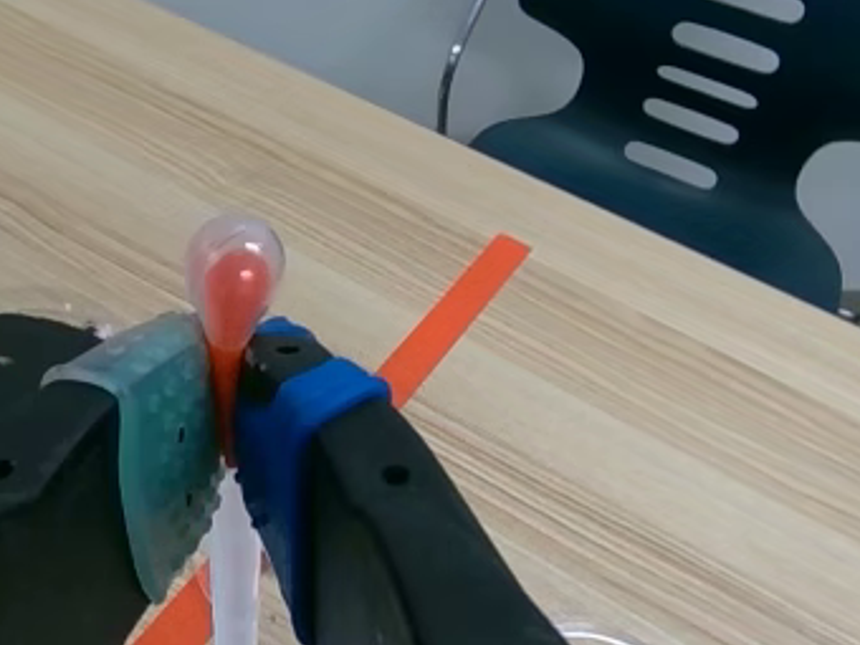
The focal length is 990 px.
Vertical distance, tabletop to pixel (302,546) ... 23.1 cm.
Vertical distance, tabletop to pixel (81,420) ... 24.4 cm.
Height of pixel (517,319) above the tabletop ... 0.0 cm.
